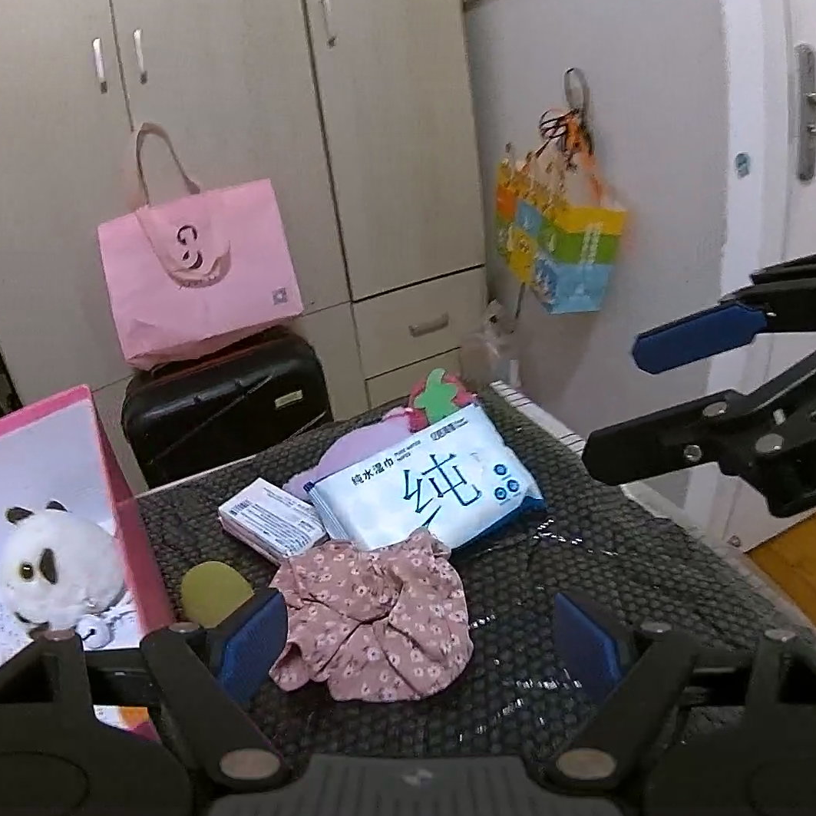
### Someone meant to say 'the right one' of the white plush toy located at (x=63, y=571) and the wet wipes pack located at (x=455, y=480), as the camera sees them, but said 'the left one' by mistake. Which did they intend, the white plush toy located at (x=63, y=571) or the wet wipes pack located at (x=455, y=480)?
the wet wipes pack

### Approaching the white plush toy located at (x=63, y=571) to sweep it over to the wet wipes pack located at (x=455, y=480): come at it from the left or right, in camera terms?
left

